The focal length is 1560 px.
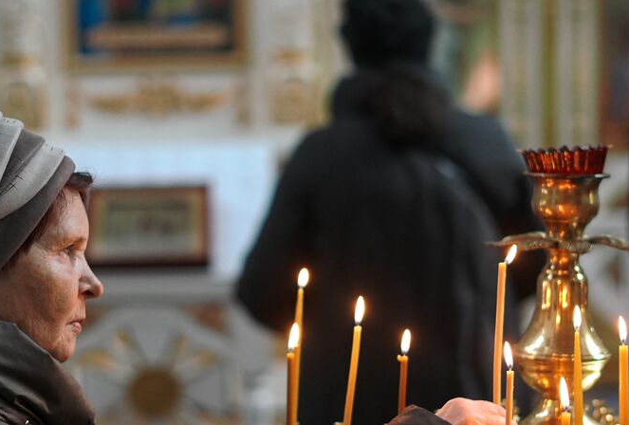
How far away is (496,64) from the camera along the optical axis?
7.51 meters

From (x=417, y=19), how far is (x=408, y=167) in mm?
295

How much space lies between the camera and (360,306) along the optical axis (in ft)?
5.11

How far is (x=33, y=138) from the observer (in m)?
1.58

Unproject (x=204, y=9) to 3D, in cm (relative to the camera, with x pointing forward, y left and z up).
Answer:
(750, 52, 97)

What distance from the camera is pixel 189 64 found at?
7529 millimetres

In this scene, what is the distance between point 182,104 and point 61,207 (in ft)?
19.5

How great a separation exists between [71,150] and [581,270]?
20.0 ft

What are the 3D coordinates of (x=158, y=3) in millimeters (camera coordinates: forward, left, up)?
(7521, 738, 996)

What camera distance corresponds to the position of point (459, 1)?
7.51 metres

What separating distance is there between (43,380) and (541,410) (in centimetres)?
50

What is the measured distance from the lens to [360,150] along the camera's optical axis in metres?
3.10

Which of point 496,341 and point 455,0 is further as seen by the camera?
point 455,0

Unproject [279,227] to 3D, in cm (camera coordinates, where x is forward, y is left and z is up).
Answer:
(314, 7, -3)

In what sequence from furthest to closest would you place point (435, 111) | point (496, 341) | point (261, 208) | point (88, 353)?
point (261, 208)
point (88, 353)
point (435, 111)
point (496, 341)

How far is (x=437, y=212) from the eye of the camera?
10.1ft

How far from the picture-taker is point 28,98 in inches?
291

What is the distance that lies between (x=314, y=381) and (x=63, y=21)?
476cm

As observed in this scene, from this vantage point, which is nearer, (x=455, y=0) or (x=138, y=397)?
(x=138, y=397)

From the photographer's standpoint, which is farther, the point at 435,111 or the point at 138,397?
the point at 138,397

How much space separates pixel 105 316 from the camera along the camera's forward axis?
530 centimetres

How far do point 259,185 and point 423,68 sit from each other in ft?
13.5

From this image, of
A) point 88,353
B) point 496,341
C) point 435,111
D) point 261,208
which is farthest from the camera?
point 261,208
